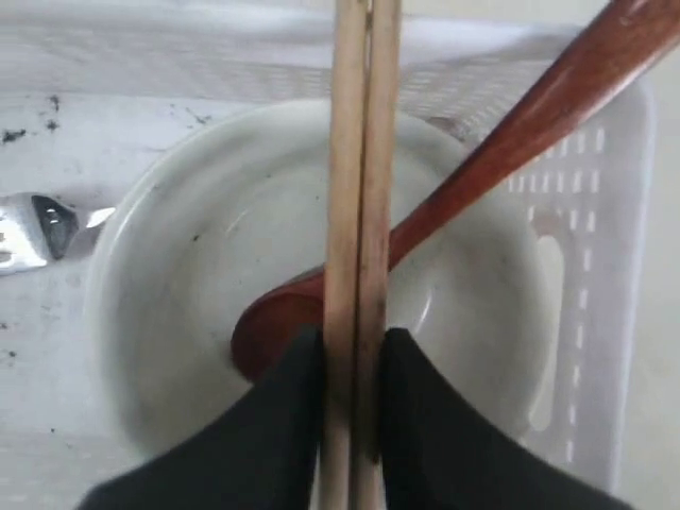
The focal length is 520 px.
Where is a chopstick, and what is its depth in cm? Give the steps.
Location: (362, 111)
Opposite edges: (328, 253), (387, 255)
Size in pixels = √((387 − 328)² + (255 − 253)²) = 59 px
Physical size ≈ 1.2 cm
Depth = focal length × physical size ÷ size in pixels = 520 × 1.2 ÷ 59 = 10.6 cm
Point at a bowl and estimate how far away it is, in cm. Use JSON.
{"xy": [220, 223], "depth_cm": 19.1}
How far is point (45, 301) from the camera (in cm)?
20.0
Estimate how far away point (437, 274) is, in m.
0.200
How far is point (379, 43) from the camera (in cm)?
10.3
